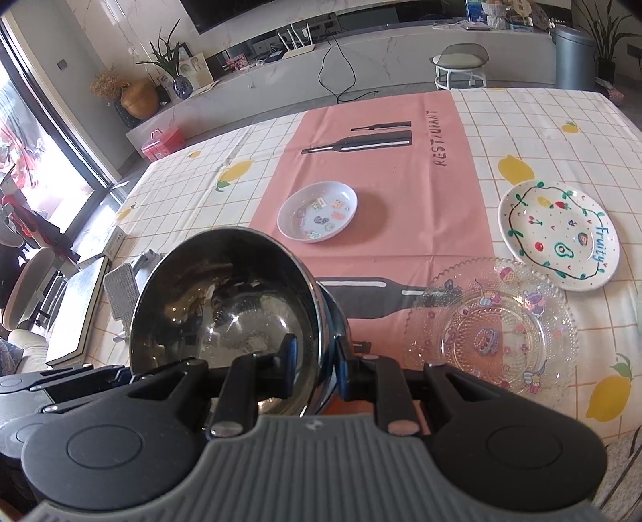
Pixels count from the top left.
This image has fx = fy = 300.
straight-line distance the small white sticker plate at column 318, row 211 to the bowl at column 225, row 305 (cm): 22
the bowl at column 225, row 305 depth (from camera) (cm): 17
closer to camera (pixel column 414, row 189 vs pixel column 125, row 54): pixel column 414, row 189
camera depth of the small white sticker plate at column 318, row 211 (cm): 36
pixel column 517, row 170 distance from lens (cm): 30
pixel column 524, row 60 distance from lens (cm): 101
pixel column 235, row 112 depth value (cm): 175
